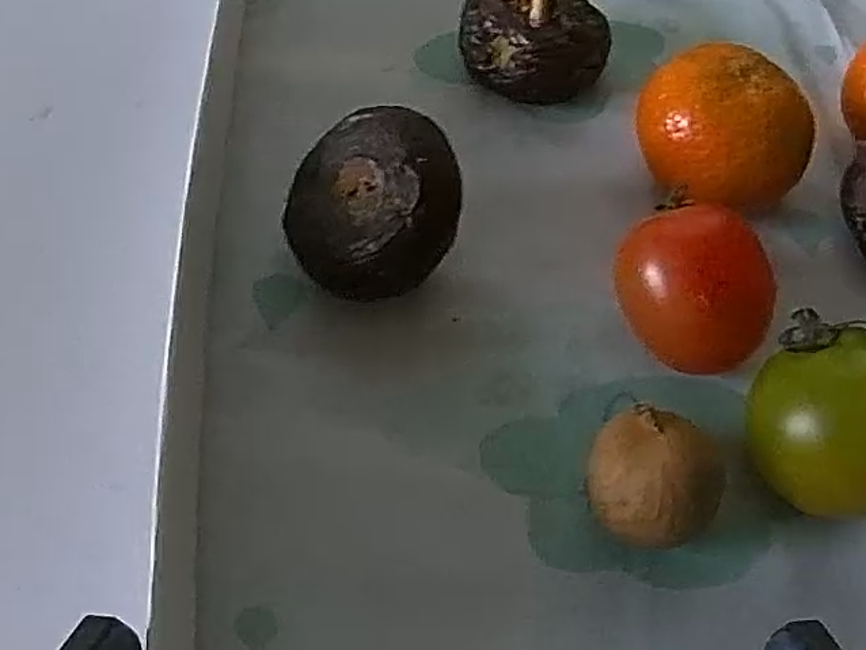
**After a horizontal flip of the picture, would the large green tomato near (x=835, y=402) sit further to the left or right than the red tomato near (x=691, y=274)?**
Left

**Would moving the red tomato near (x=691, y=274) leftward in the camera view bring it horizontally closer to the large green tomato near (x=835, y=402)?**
No

